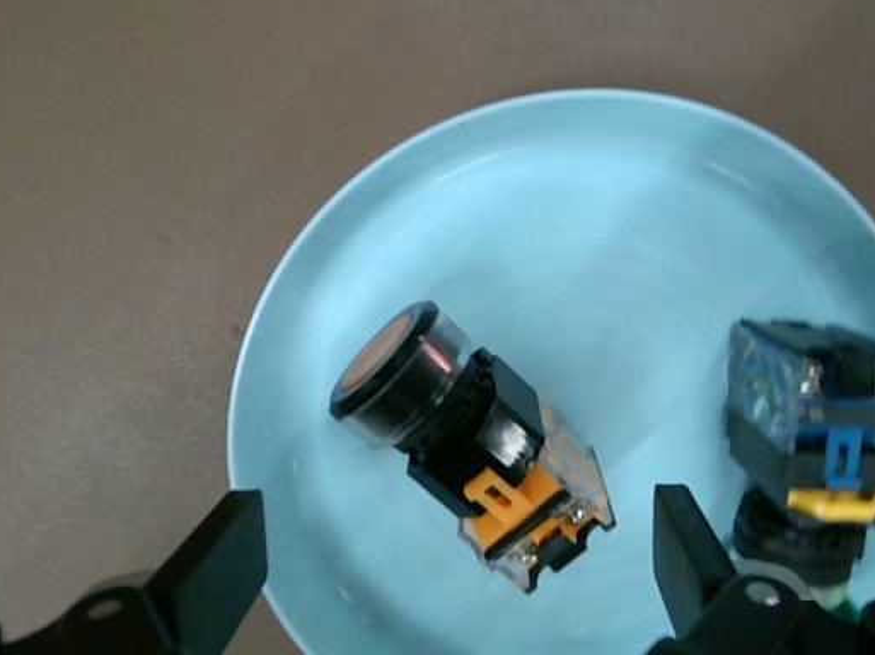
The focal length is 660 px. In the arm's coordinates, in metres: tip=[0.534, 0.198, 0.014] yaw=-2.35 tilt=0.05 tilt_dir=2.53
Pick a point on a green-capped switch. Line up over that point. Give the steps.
Green-capped switch: pixel (821, 435)
Going straight down, the gripper lands at: (461, 502)
Gap right in the picture ≈ 0.085 m
Gap up in the picture ≈ 0.019 m
Picture right, in the arm's axes = (cos(yaw), sin(yaw)) = (cos(-2.35), sin(-2.35)) = (-0.703, -0.711)
Picture up, in the arm's axes = (-sin(yaw), cos(yaw)) = (0.711, -0.703)
Move = gap right · picture right + gap up · picture up = 0.085 · (-0.703, -0.711) + 0.019 · (0.711, -0.703) = (-0.046, -0.074) m
Target = tip + move = (0.534, 0.198) + (-0.046, -0.074) = (0.488, 0.124) m
Distance to move = √((-0.046)² + (-0.074)²) = 0.087 m
Already lined up (within 0.02 m)? 0.087 ≥ 0.02, so no
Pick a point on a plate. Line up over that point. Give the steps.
Plate: pixel (599, 227)
Going straight down, the gripper lands at: (461, 502)
Gap right in the picture ≈ 0.038 m
Gap up in the picture ≈ 0.066 m
Picture right, in the arm's axes = (cos(yaw), sin(yaw)) = (cos(-2.35), sin(-2.35)) = (-0.703, -0.711)
Picture up, in the arm's axes = (-sin(yaw), cos(yaw)) = (0.711, -0.703)
Move = gap right · picture right + gap up · picture up = 0.038 · (-0.703, -0.711) + 0.066 · (0.711, -0.703) = (0.020, -0.073) m
Target = tip + move = (0.534, 0.198) + (0.020, -0.073) = (0.554, 0.125) m
Distance to move = √(0.020² + (-0.073)²) = 0.076 m
Already lined up (within 0.02 m)? 0.076 ≥ 0.02, so no
